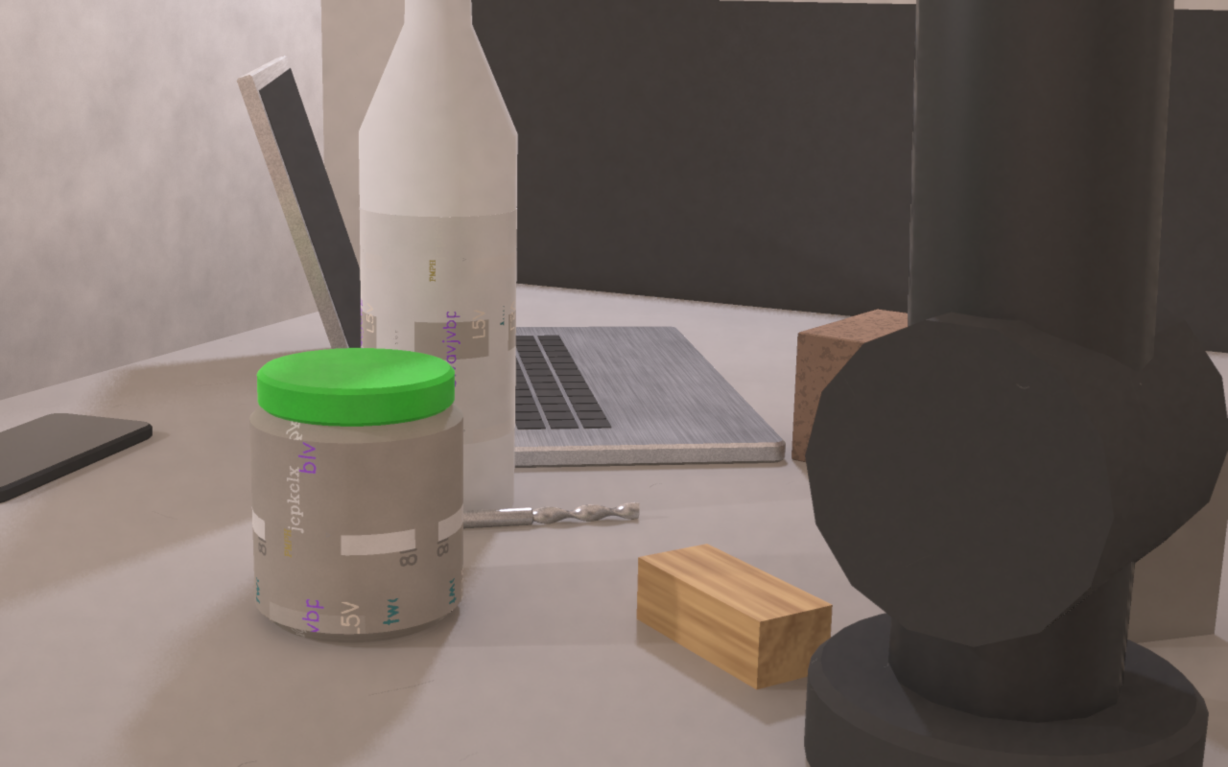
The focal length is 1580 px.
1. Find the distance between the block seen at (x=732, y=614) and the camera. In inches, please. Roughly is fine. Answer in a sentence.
Measured from the camera, the block seen at (x=732, y=614) is 23 inches away.
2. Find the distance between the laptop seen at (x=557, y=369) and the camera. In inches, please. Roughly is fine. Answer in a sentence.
Measured from the camera, the laptop seen at (x=557, y=369) is 41 inches away.
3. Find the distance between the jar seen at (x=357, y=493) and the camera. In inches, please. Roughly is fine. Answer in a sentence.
Measured from the camera, the jar seen at (x=357, y=493) is 24 inches away.
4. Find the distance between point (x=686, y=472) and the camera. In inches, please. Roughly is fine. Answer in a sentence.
Measured from the camera, point (x=686, y=472) is 34 inches away.
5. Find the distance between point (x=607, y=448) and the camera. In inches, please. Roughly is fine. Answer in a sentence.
Measured from the camera, point (x=607, y=448) is 34 inches away.
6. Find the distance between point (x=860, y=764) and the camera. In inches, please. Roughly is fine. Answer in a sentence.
Measured from the camera, point (x=860, y=764) is 19 inches away.
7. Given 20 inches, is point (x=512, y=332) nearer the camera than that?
No
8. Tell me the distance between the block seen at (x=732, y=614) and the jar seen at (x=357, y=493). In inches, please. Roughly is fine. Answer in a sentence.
From the block seen at (x=732, y=614) to the jar seen at (x=357, y=493) it is 6 inches.
